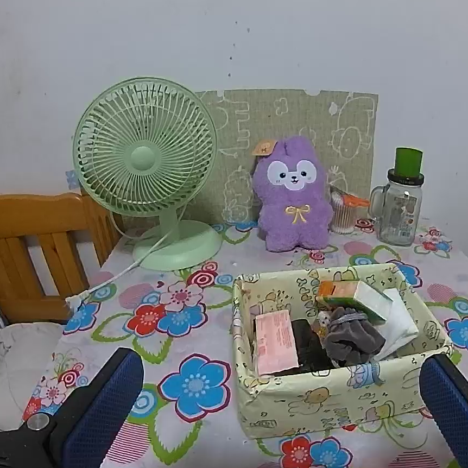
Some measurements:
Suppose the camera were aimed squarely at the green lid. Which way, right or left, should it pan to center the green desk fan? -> left
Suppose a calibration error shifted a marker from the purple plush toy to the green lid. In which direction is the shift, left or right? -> right
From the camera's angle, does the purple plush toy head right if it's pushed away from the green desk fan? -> yes
